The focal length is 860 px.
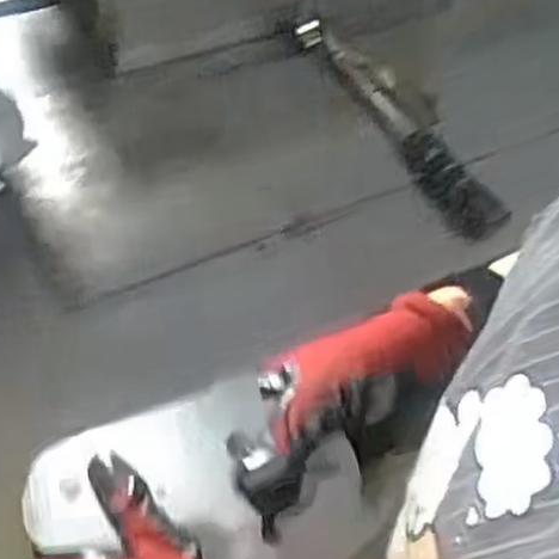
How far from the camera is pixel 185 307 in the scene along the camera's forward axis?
1.944 feet

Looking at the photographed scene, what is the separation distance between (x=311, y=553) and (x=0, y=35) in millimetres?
515

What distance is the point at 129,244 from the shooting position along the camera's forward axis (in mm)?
596

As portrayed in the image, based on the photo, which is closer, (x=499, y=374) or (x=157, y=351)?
(x=499, y=374)

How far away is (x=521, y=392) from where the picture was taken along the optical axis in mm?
265

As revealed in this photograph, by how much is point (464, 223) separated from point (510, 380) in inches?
16.15

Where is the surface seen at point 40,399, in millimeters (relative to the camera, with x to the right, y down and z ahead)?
(-168, 84, 583)

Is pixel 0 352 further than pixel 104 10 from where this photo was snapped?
No

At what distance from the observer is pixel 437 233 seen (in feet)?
2.18

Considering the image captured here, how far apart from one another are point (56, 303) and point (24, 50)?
25.5cm

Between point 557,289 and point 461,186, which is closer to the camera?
point 557,289

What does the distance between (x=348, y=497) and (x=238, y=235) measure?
0.27m

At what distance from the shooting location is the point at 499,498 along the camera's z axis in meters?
0.25

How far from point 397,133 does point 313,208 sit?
107 millimetres

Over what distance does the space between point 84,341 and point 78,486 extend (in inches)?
7.45

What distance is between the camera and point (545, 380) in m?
0.26

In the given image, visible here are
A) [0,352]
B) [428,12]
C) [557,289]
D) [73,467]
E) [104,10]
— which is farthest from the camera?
[428,12]

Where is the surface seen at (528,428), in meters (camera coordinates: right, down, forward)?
(0.072, 0.044, 0.256)

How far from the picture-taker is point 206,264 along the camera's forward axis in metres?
0.60

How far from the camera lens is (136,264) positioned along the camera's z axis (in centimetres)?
58.6

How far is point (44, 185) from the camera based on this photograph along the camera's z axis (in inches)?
24.45

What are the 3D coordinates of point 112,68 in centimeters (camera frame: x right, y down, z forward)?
(-14.1, -17.6, 72.2)

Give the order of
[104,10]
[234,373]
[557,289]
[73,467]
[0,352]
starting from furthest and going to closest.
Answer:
[104,10] > [234,373] > [0,352] > [73,467] > [557,289]
